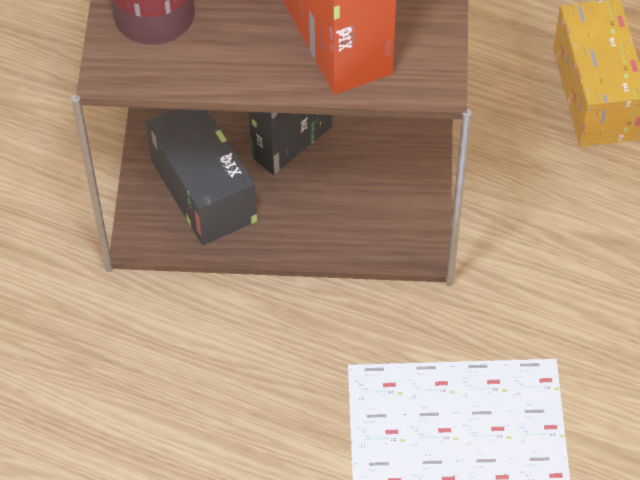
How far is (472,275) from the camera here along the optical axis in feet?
6.309

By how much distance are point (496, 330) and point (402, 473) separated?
18.8 centimetres

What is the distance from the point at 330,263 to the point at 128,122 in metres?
0.284

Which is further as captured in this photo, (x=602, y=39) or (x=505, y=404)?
(x=602, y=39)

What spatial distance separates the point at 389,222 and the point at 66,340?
1.170ft

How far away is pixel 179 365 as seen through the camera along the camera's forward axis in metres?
1.869

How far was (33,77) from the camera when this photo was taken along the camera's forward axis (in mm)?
2064

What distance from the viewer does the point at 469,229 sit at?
195.3cm

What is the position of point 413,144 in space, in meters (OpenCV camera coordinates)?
(0.101, -0.103, 1.999)

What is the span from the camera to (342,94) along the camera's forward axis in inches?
66.16

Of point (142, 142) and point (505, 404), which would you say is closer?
point (505, 404)

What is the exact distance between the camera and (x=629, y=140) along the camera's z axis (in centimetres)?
201.0

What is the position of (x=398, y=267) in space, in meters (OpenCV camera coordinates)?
(0.081, 0.028, 1.916)

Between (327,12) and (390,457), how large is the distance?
464mm

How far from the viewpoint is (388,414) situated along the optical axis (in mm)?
1837

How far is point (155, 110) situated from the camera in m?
2.026

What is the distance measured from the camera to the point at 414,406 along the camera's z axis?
1842 millimetres

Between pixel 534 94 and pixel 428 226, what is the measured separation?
0.218 meters

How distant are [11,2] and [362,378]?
62.7 cm

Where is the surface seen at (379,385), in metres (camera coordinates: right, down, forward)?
(0.059, 0.145, 1.855)
